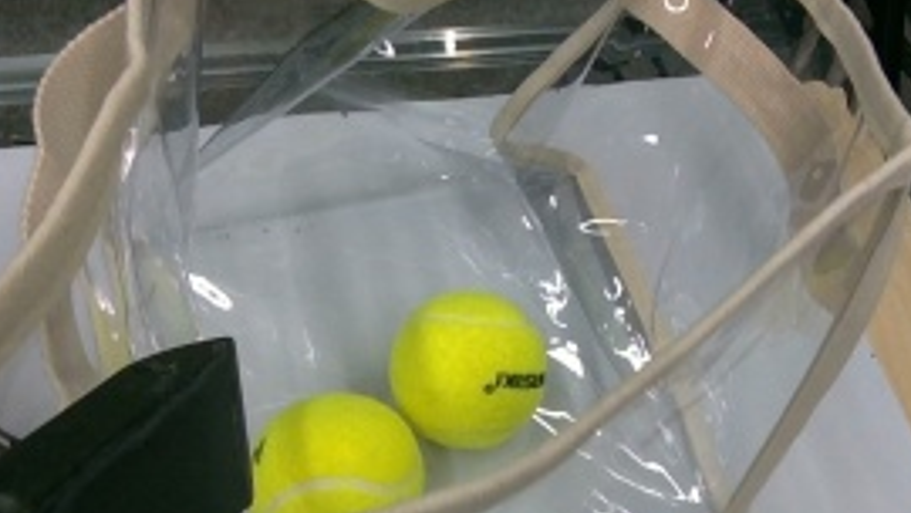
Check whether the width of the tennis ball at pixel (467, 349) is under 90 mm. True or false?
True

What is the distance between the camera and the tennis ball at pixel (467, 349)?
~302 mm

